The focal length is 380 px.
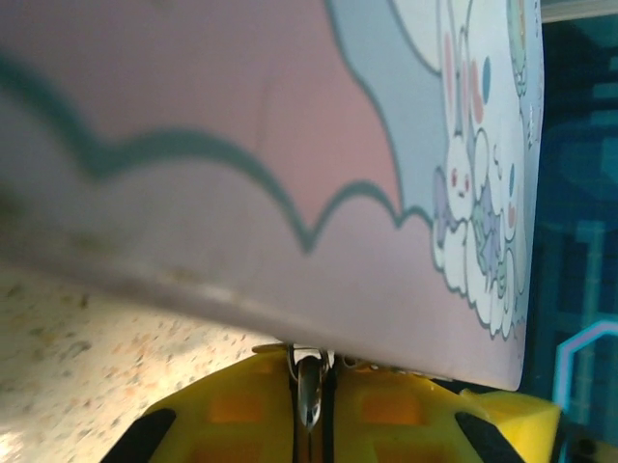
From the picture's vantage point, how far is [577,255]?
563mm

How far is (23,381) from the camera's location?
8.0cm

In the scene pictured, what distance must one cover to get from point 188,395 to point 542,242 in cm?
64.7

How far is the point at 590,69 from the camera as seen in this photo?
1.909 feet

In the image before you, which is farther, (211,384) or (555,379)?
(555,379)

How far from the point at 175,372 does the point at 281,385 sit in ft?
0.214

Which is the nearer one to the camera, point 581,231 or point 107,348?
point 107,348

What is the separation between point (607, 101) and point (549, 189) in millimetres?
154

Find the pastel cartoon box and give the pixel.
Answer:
(241,145)

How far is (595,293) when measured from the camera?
0.549 meters

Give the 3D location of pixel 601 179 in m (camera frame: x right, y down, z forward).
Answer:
(0.441, -0.077, 0.561)

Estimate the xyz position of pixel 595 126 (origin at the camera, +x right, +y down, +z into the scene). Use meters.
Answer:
(0.441, -0.160, 0.572)

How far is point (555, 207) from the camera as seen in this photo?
58.2 cm

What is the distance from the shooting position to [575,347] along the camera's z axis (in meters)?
0.551

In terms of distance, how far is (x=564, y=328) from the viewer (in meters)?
0.560

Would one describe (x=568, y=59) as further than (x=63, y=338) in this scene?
Yes

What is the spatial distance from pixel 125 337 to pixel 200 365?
0.037 m

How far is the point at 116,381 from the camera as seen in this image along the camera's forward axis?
0.331ft
